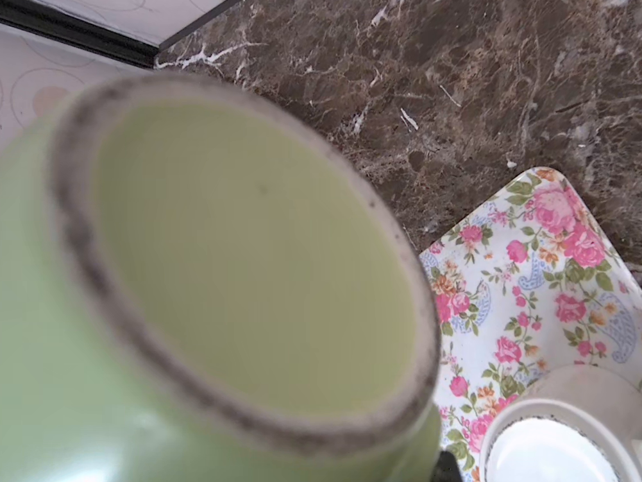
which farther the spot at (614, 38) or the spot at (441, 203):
The spot at (441, 203).
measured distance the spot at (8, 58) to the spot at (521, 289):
71.9 cm.
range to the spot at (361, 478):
6.2 cm.
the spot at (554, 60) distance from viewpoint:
26.9 cm.
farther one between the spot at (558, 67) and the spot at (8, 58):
The spot at (8, 58).
